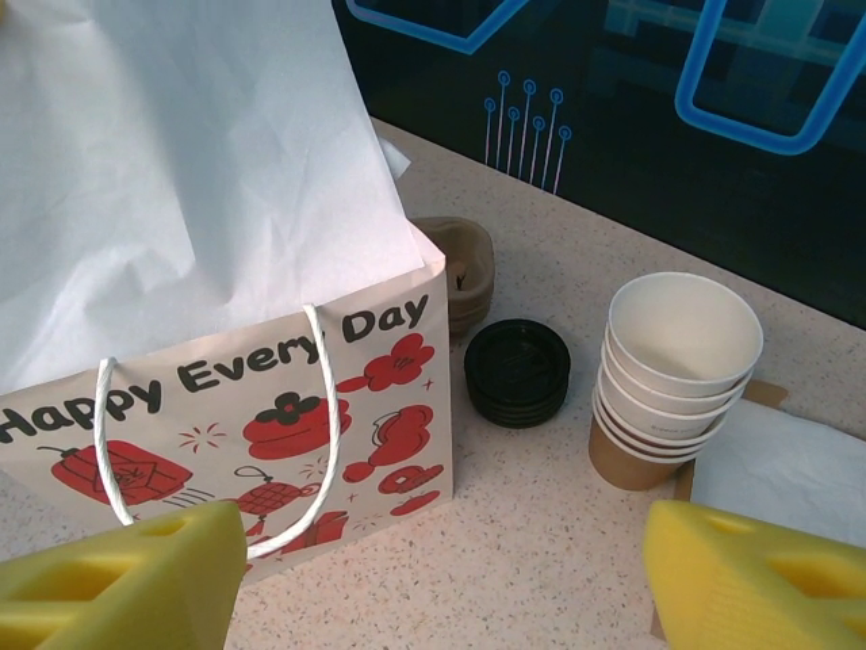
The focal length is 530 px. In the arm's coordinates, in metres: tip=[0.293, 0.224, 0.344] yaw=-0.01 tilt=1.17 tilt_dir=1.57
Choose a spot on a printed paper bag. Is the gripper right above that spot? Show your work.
Printed paper bag: pixel (218, 416)
Spot straight below the gripper: below the image
Error right in the image ≈ -0.106 m
Error up in the image ≈ 0.095 m
Image right, in the arm's axes = (cos(yaw), sin(yaw)) = (cos(-0.01), sin(-0.01)) = (1.000, -0.010)
Image up, in the arm's axes = (-sin(yaw), cos(yaw)) = (0.010, 1.000)
Move = error right · image right + error up · image up = -0.106 · (1.000, -0.010) + 0.095 · (0.010, 1.000) = (-0.105, 0.096) m
Target = tip + move = (0.293, 0.224) + (-0.105, 0.096) = (0.188, 0.320) m
Distance to move = √((-0.105)² + 0.096²) = 0.142 m
Lined up (within 0.02 m)? 0.142 ≥ 0.02, so no
